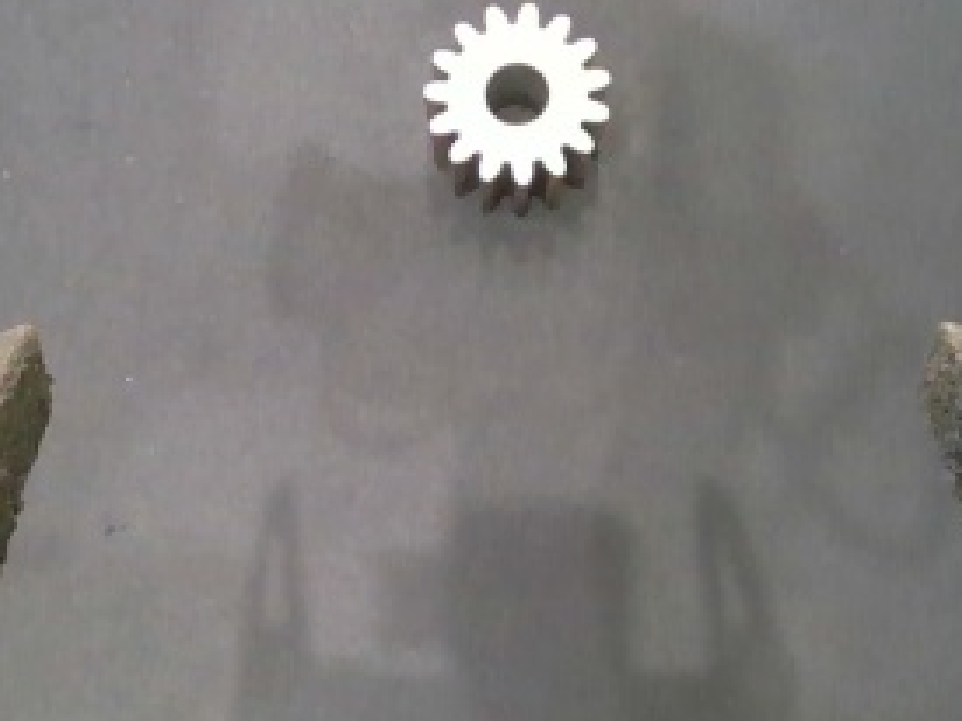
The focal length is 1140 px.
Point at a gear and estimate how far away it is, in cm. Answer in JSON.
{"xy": [515, 110], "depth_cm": 27.5}
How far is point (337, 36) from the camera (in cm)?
28.5
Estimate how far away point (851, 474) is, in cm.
26.9
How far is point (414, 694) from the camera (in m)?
0.274
